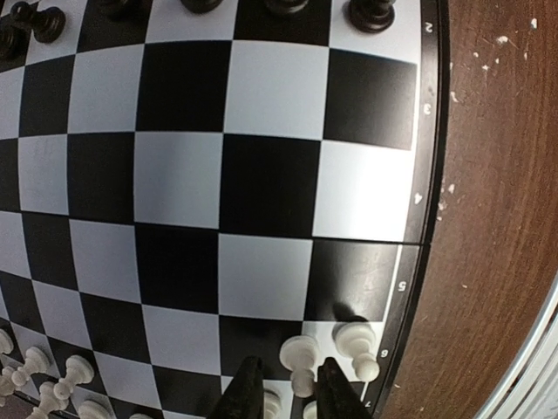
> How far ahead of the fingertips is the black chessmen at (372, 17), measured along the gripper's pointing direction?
32 mm
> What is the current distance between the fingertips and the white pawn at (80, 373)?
102 mm
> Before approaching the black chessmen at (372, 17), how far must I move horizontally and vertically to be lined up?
26 mm right, then 113 mm up
